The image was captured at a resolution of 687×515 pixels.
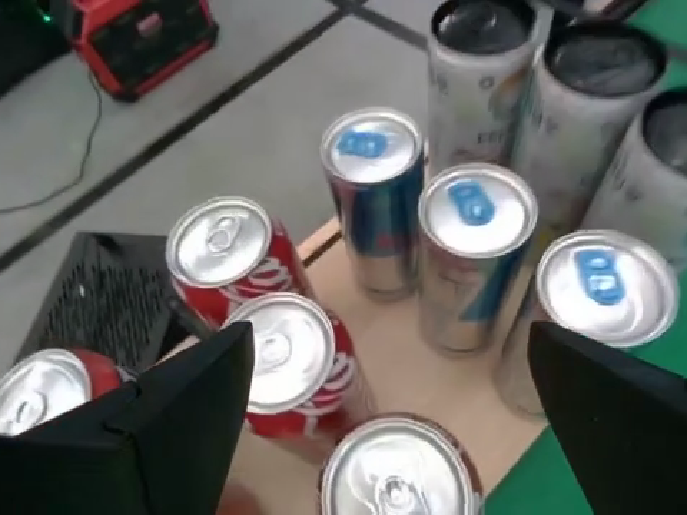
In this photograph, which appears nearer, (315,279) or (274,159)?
(315,279)

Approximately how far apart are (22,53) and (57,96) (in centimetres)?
26.1

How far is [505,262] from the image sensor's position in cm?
20.1

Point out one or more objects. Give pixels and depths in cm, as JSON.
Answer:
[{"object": "can tops", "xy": [374, 143], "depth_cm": 23.3}]

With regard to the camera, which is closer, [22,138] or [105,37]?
[105,37]

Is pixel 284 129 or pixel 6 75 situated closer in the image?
pixel 284 129

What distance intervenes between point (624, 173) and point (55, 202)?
6.179ft

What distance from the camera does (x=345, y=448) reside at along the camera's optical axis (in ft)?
0.576

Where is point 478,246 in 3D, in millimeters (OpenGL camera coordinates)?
(58, 5, -197)

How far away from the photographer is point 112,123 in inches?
72.23

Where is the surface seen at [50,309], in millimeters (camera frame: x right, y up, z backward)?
(-479, -86, -758)

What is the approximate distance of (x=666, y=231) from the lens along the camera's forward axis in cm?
19.8

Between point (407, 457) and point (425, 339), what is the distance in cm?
14.6

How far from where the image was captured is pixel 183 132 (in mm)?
1738

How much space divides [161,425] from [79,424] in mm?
10

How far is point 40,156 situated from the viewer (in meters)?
1.808

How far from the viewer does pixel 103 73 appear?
5.679ft

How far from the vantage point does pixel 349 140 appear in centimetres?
23.6
